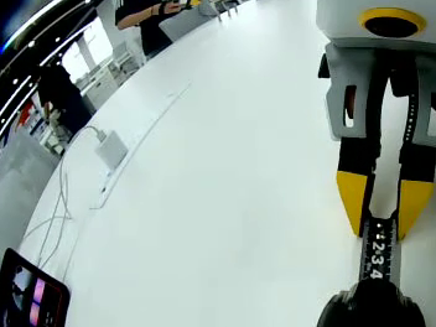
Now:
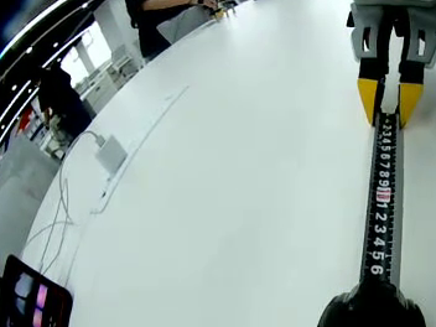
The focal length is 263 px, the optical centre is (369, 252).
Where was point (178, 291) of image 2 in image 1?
[178, 290]
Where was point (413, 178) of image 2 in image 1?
hidden
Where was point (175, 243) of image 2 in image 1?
[175, 242]
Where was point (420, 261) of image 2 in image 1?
[419, 264]
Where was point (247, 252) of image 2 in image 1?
[247, 252]
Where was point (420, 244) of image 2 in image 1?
[419, 247]
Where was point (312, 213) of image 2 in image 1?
[313, 215]
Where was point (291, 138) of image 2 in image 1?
[292, 139]
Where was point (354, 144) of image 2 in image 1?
hidden
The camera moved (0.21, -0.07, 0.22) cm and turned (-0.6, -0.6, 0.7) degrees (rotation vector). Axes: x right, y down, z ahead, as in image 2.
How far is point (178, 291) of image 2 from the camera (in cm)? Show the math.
Same point in image 1: (178, 290)
Lens distortion: too large to triangulate
Depth ≈ 17.8 cm
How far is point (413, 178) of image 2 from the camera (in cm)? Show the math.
Same point in image 1: hidden, so can't triangulate
Depth ≈ 22.0 cm
